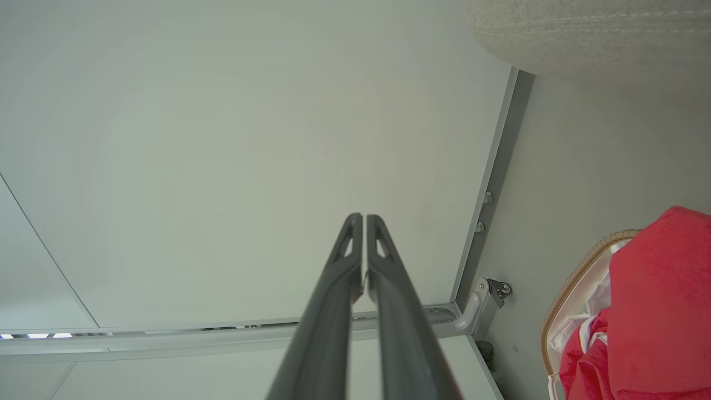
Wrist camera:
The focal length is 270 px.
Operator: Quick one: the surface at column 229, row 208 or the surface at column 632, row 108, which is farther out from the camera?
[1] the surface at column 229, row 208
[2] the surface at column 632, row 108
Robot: [1] the surface at column 229, row 208
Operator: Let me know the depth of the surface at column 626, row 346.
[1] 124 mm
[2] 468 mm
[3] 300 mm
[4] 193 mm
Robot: [3] 300 mm
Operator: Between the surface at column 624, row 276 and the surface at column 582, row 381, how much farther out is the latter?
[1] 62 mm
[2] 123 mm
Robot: [1] 62 mm
